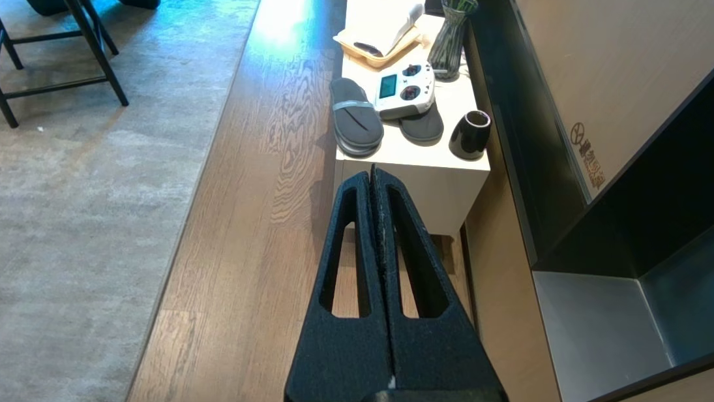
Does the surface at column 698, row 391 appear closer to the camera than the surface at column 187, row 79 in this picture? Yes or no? Yes
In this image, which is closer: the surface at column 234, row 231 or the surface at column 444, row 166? The surface at column 444, row 166
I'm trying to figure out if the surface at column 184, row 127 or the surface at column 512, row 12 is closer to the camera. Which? The surface at column 512, row 12
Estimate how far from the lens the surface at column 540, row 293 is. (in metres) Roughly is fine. About 0.88 m
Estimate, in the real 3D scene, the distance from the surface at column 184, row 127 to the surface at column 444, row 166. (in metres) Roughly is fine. About 1.05 m
